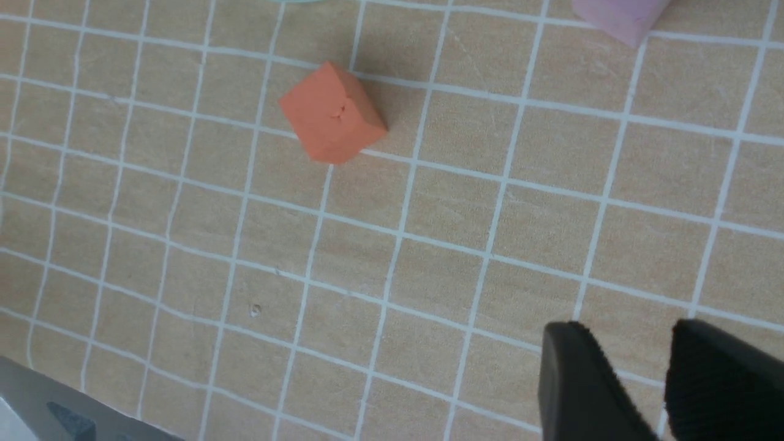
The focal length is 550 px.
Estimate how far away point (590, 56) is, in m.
0.268
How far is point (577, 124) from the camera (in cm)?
27.0
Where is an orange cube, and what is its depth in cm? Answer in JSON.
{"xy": [330, 113], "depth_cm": 27.4}
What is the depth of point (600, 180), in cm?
26.8
